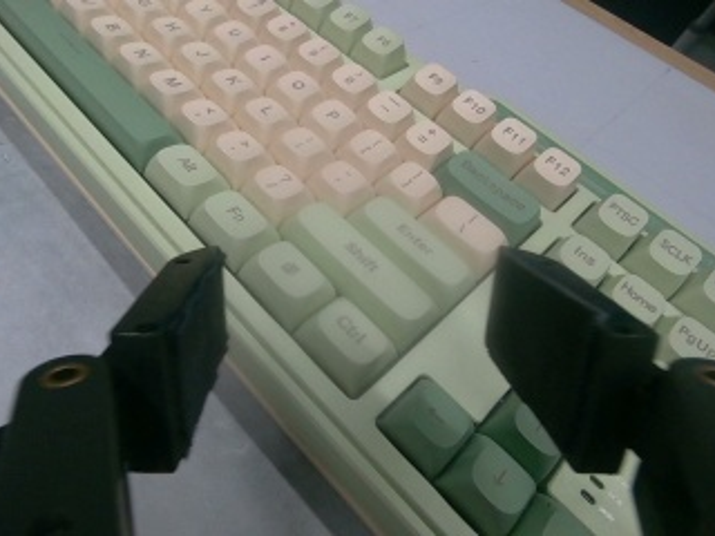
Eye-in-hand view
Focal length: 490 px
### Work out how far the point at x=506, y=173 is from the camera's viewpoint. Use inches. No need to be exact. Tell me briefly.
From the lens, the point at x=506, y=173 is about 7 in away.

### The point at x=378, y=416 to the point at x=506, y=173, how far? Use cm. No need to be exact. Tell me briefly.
The straight-line distance between the point at x=378, y=416 and the point at x=506, y=173 is 10 cm.

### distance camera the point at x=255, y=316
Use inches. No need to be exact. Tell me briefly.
In this image, the depth of the point at x=255, y=316 is roughly 5 in.

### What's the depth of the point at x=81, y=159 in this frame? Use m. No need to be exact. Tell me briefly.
The z-distance from the camera to the point at x=81, y=159 is 0.15 m.

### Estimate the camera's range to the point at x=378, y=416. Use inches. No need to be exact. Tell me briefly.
Along the camera's viewing axis, the point at x=378, y=416 is 5 in out.

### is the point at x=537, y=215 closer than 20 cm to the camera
Yes.

